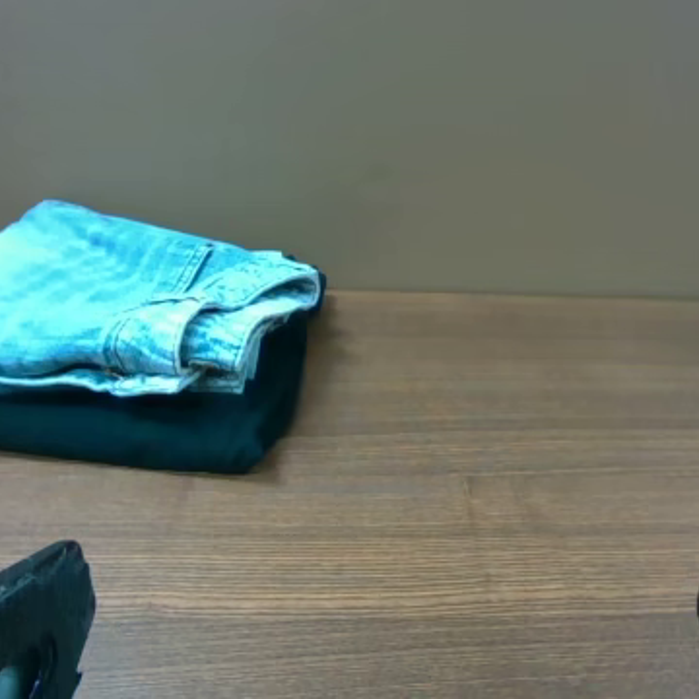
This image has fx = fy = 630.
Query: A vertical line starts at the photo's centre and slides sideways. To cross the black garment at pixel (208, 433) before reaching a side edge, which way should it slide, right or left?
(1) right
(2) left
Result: 2
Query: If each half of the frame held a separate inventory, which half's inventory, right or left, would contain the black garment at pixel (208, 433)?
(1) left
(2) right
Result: 1
